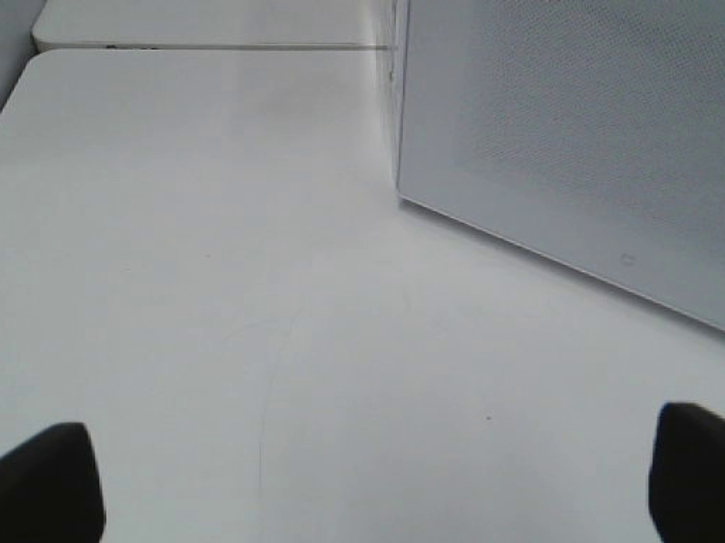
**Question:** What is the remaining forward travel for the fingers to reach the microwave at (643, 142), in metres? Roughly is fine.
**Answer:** Approximately 0.29 m.

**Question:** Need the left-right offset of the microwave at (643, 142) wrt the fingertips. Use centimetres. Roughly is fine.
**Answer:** 15 cm right.

